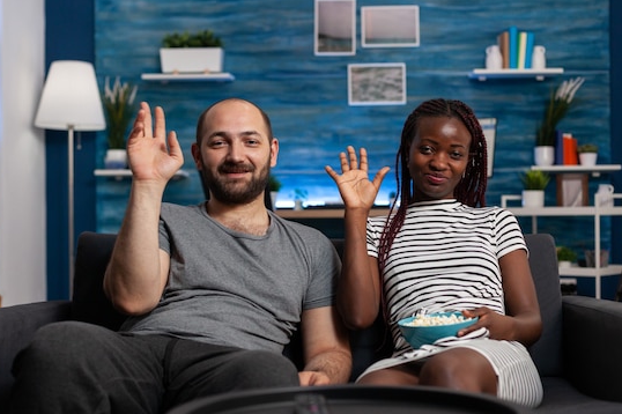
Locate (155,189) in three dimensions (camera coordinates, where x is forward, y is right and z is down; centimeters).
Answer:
(184, -34, -4)

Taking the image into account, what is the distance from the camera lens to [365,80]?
5.19 m

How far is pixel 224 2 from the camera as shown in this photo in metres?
5.23

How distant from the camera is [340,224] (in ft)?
16.2

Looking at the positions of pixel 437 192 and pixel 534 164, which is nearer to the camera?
pixel 437 192

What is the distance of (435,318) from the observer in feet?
5.90

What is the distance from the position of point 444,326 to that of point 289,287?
404mm

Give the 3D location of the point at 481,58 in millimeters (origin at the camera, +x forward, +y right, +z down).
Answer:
(5147, 1051, -916)

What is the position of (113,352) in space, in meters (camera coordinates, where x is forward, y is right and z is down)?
(1.67, -0.39, 0.29)

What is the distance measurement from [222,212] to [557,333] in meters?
0.90

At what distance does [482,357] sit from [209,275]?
0.65 meters

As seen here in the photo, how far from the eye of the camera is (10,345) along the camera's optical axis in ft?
5.99

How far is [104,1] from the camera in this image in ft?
17.3

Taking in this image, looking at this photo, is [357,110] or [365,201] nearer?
[365,201]

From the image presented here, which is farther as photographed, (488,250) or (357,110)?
(357,110)

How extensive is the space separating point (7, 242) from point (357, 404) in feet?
12.6

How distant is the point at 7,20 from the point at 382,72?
221 cm

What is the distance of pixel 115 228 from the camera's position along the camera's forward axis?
5.28 m

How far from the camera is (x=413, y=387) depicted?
125 cm

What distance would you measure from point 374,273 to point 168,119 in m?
3.49

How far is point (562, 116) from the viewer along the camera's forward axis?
5.00 meters
